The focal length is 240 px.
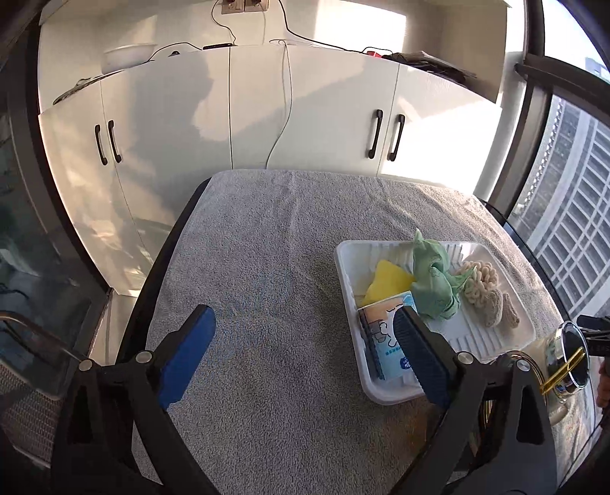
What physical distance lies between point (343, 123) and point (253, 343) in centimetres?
49.9

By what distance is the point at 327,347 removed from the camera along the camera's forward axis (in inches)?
8.53

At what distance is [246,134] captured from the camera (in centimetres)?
50.8

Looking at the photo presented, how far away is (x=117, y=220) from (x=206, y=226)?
0.587m

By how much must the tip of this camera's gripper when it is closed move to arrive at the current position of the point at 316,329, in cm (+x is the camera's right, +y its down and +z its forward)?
(1.4, 5.4, 10.0)

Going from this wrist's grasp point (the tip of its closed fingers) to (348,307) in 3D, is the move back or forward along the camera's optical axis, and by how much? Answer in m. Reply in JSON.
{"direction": "forward", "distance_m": 0.087}

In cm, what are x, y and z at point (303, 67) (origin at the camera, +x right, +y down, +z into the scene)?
(0.1, -38.0, 40.5)

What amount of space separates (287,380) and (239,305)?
97mm

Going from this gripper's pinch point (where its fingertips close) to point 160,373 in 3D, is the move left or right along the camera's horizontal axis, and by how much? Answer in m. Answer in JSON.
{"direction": "left", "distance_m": 0.048}

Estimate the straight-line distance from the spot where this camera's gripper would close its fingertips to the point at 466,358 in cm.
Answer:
9.0

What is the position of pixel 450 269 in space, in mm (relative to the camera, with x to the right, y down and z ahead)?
(223, 39, 305)

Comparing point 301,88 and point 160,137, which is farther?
point 160,137

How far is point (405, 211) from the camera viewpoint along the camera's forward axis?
41.3 centimetres

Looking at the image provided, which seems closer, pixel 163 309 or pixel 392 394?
pixel 392 394

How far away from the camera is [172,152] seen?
51.4cm

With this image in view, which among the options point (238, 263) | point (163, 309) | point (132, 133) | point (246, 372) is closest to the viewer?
point (246, 372)

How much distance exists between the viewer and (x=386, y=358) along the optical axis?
0.179 m

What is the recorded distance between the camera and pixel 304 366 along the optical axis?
198 millimetres

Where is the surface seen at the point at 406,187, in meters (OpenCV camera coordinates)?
(0.240, -0.130, 0.496)

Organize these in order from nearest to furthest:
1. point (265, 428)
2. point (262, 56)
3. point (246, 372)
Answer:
1. point (265, 428)
2. point (246, 372)
3. point (262, 56)

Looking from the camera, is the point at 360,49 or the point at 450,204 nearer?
the point at 450,204

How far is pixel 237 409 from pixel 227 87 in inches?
22.41

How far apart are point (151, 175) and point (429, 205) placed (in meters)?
0.714

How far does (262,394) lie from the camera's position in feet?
0.571

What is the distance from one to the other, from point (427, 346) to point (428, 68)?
0.787 m

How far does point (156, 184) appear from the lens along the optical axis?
22.42 inches

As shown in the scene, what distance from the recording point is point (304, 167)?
0.576m
